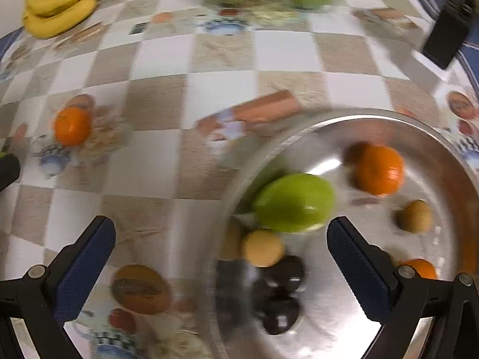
To stop the orange near <380, 176> from being pushed sideways into the big green fruit near <298, 202>, which side of the orange near <380, 176> should a stopper go on, right or left, as the camera sees it?
left

If the big green fruit near <298, 202> slid into the orange near <380, 176>, which way would the orange near <380, 176> get knocked from the camera's view, left or right?
right

